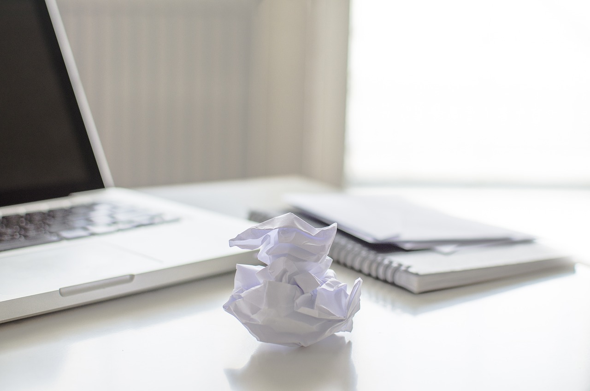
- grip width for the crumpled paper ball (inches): 2.8
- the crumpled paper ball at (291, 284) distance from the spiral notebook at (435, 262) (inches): 5.9
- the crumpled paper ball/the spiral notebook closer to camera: crumpled paper ball
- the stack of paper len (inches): 7.6
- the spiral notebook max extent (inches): 8.9
